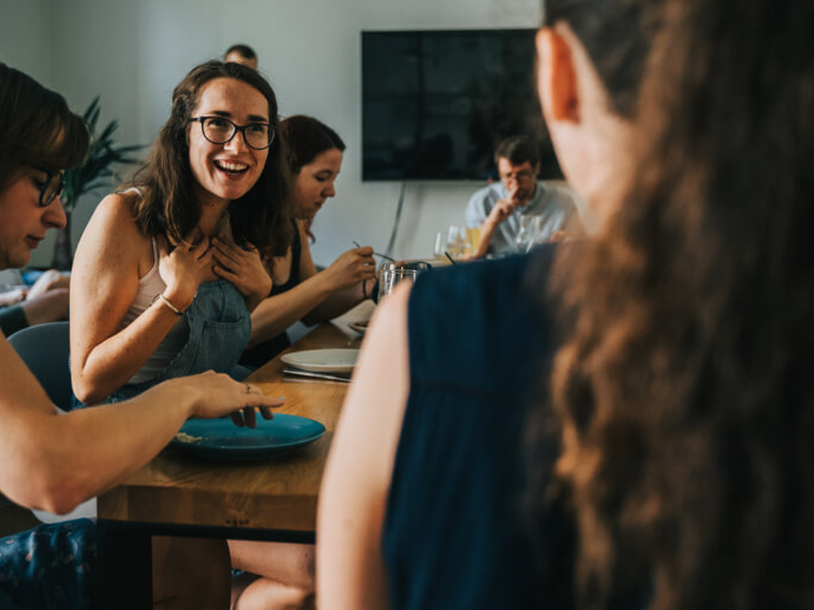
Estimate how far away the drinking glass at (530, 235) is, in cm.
357.2
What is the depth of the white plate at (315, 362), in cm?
182.3
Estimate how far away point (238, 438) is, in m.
1.182
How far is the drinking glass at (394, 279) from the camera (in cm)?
184.7
